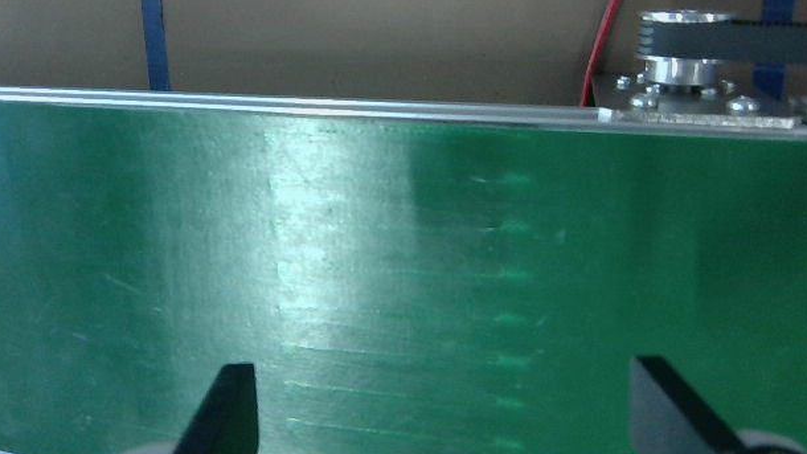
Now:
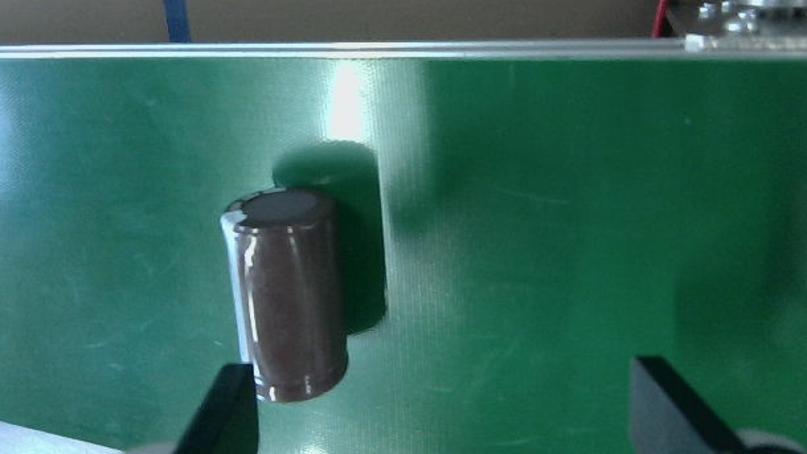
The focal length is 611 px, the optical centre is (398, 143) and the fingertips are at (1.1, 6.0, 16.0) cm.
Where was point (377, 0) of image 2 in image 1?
[346, 58]
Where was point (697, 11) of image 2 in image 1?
[615, 82]
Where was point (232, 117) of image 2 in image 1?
[210, 163]
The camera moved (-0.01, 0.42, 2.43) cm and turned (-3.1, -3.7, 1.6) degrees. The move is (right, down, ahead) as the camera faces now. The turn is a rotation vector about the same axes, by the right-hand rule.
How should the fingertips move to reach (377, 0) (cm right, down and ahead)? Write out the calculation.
In image 1: (346, 58)
Lens distortion: small
Corrected for the turn = (346, 58) rotated by (3.1, 3.7, -1.6) degrees = (382, 25)
Parallax in y = 25 - 0 = 25 px
Pixels from centre = 25 - 143 = -118 px
Depth = (focal length * move down - pixels from centre * move ahead) / parallax = (611 * 0.42 - (-118) * 2.43) / 25 = (256.62 - (-286.74)) / 25 = 543.36 / 25 = 21.7 cm
Right of the camera = (x - centre x) * depth / focal length = (377 - 398) * 21.7 / 611 = -0.7 cm
Down from the camera = (y - centre y) * depth / focal length = (0 - 143) * 21.7 / 611 = -5.1 cm
Offset = (right, down, depth) - fingertips = (-0.7, -5.1, 21.7) - (1.1, 6.0, 16.0) = (-1.8, -11.1, 5.7) cm
Would the fingertips close on that exact spot? no
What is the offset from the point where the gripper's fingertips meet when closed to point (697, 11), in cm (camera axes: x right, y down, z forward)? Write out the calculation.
In image 1: (615, 82)
Lens distortion: small
Corrected for the turn = (615, 82) rotated by (3.1, 3.7, -1.6) degrees = (660, 40)
Parallax in x = 660 - 697 = -37 px
Pixels from centre = 660 - 398 = 262 px
Depth = (focal length * move right - pixels from centre * move ahead) / parallax = (611 * (-0.01) - 262 * 2.43) / (-37) = (-6.11 - 636.66) / (-37) = -642.77 / (-37) = 17.4 cm
Right of the camera = (x - centre x) * depth / focal length = (697 - 398) * 17.4 / 611 = 8.5 cm
Down from the camera = (y - centre y) * depth / focal length = (11 - 143) * 17.4 / 611 = -3.8 cm
Offset = (right, down, depth) - fingertips = (8.5, -3.8, 17.4) - (1.1, 6.0, 16.0) = (7.4, -9.8, 1.4) cm
Would the fingertips close on that exact spot? no
